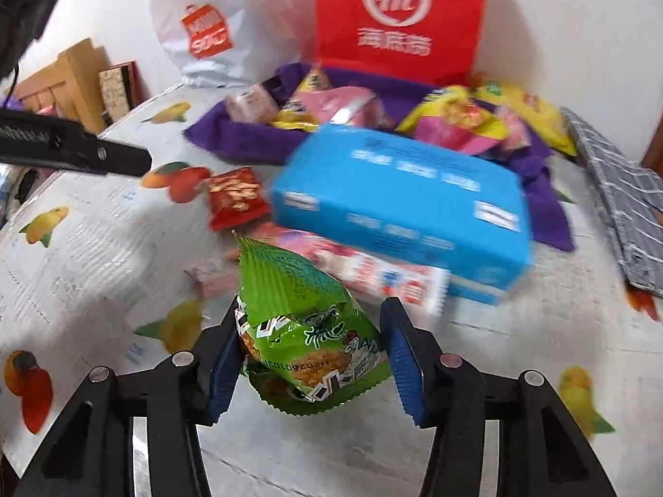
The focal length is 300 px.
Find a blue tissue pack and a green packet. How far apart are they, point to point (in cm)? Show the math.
Blue tissue pack: pixel (378, 193), depth ≈ 15.7 cm
Green packet: pixel (315, 352), depth ≈ 8.6 cm
Offset in the image plane ≈ 6.7 cm
Depth offset = 15.7 - 8.6 = 7.1 cm
Total distance = √(offset in the image plane² + depth offset²) = √(6.7² + 7.1²) = 9.8 cm
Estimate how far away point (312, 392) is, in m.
0.088
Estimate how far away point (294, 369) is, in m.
0.086
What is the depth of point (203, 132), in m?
0.258
